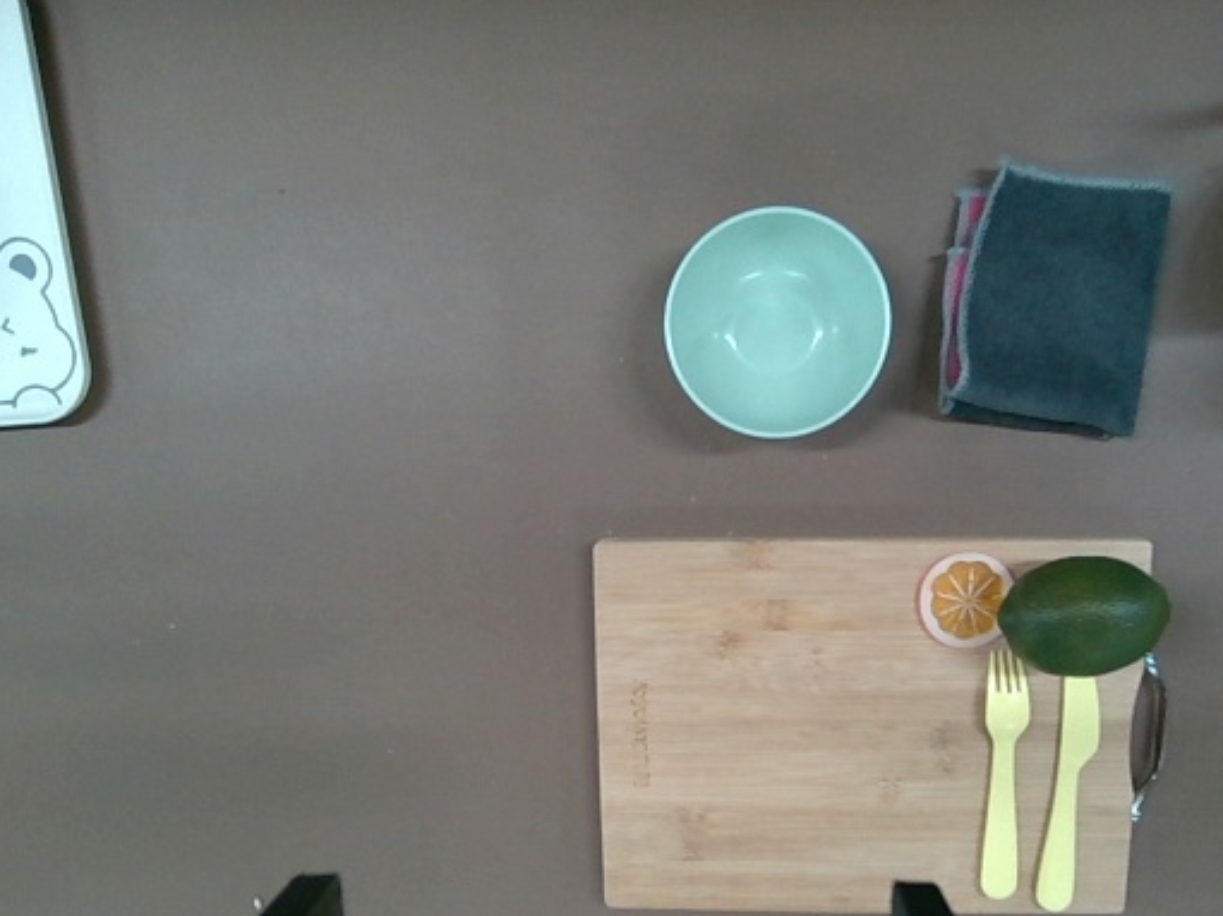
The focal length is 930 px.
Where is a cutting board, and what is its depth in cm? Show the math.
Position in the image: (794, 746)
Endpoints: (871, 540), (871, 910)
Span in the image = 910 - 540 = 370 px
True span ≈ 23.6 cm
Depth = focal length · true span / span in the image = 930 · 23.6 / 370 = 59.3 cm
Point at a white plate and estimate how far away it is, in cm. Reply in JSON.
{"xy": [1, 358], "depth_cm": 57.2}
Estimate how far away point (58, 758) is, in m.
0.620
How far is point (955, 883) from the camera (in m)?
0.582
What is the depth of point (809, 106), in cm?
52.7
